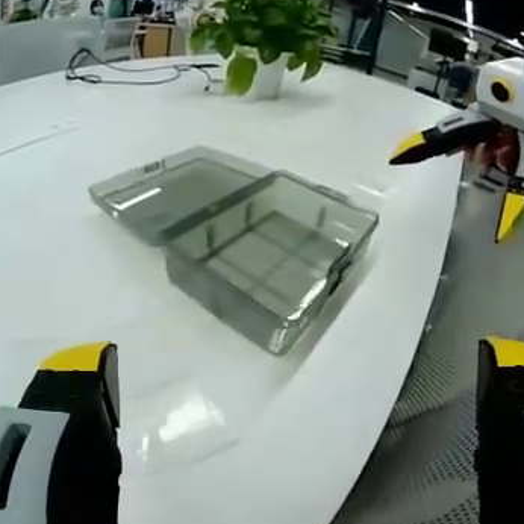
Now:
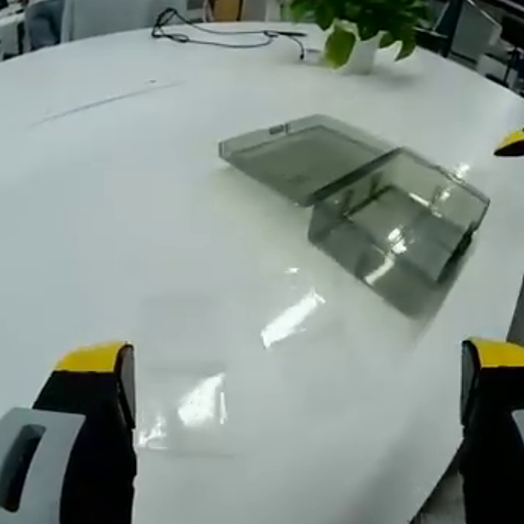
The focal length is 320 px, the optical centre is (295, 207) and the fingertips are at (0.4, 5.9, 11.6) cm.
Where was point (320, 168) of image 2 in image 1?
[185, 204]
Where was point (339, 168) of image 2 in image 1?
[207, 201]
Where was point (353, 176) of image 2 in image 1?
[212, 208]
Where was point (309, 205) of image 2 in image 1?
[160, 244]
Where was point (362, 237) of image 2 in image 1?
[217, 274]
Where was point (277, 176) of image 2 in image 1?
[139, 216]
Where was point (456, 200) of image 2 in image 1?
[340, 220]
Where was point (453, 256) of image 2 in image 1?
[331, 282]
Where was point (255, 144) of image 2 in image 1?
[128, 184]
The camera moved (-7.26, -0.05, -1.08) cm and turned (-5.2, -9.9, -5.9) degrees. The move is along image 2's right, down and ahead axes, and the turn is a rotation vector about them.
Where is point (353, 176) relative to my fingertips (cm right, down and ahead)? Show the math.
Same point in image 1: (212, 208)
Lens distortion: small
With the camera's turn undone = (212, 208) rotated by (5.2, 9.9, 5.9) degrees = (271, 174)
Shift in x = 271 - 353 = -82 px
Pixels from centre = 271 - 295 = -24 px
Depth = (focal length * move right - pixels from centre * move ahead) / shift = (320 * (-7.26) - (-24) * (-1.08)) / (-82) = (-2323.2 - 25.92) / (-82) = -2349.12 / (-82) = 28.6 cm
Right of the camera = (x - centre x) * depth / focal length = (353 - 295) * 28.6 / 320 = 5.2 cm
Down from the camera = (y - centre y) * depth / focal length = (176 - 207) * 28.6 / 320 = -2.8 cm
Offset = (right, down, depth) - fingertips = (5.2, -2.8, 28.6) - (0.4, 5.9, 11.6) = (4.8, -8.7, 17.0) cm
If I closed now, would that point be between the fingertips? no
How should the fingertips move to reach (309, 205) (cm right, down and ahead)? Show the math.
Same point in image 1: (160, 244)
Lens distortion: too large to triangulate
Depth by eye ~ 24.9 cm
Right of the camera = (x - centre x) * depth / focal length = (309 - 295) * 24.9 / 320 = 1.1 cm
Down from the camera = (y - centre y) * depth / focal length = (205 - 207) * 24.9 / 320 = -0.2 cm
Offset = (right, down, depth) - fingertips = (1.1, -0.2, 24.9) - (0.4, 5.9, 11.6) = (0.7, -6.1, 13.3) cm
If I closed now, would that point be between the fingertips? no
